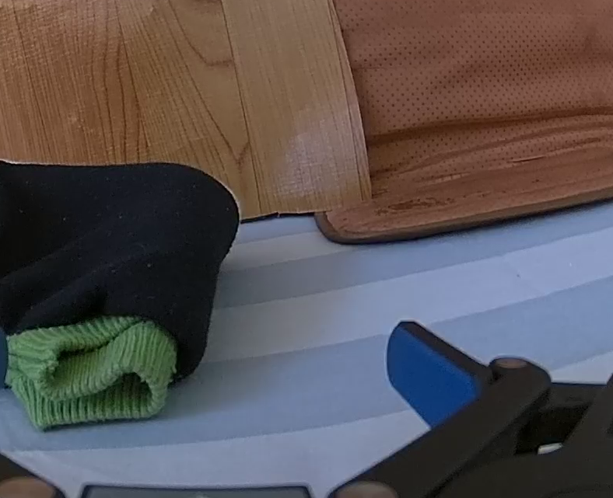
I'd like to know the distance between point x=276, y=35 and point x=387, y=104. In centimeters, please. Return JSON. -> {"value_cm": 11.3}
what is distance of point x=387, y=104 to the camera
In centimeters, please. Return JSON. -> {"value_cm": 49.3}
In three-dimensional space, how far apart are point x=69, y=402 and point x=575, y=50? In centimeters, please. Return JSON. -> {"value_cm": 53.3}
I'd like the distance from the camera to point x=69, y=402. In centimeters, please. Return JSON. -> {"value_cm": 23.0}
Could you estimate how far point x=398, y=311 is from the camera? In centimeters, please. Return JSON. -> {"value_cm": 30.8}
